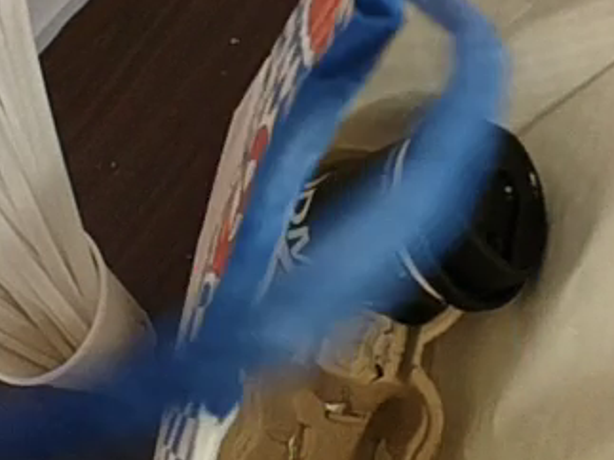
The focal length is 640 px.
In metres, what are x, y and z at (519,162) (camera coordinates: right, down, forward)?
(0.095, -0.030, 0.274)

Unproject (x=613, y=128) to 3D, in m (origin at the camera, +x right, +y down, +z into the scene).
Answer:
(0.131, -0.043, 0.249)

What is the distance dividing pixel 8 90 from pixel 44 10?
1.155 ft

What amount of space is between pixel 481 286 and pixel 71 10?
0.470m

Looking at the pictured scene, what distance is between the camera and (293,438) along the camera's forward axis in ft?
1.085

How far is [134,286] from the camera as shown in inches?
16.72

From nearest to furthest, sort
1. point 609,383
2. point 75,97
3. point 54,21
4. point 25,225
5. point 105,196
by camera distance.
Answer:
point 609,383 → point 25,225 → point 105,196 → point 75,97 → point 54,21

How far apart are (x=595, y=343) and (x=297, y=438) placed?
16.8 cm

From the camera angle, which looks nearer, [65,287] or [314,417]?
[65,287]

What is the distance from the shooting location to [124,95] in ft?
1.609

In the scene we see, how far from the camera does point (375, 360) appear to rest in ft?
1.088

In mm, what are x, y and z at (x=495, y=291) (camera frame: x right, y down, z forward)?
(80, 27, 266)

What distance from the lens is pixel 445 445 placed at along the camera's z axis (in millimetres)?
309

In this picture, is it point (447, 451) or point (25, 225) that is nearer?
point (25, 225)

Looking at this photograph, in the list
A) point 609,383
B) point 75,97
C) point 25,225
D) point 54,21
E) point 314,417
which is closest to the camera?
point 609,383

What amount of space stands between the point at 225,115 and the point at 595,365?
1.073 ft

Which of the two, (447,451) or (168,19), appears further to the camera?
(168,19)

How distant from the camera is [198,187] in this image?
0.447 meters

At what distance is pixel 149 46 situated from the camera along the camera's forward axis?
0.507 metres

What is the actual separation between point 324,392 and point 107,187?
23.0 cm

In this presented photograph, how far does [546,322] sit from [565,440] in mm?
53

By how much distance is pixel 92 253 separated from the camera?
319 millimetres

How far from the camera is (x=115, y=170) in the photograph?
463mm
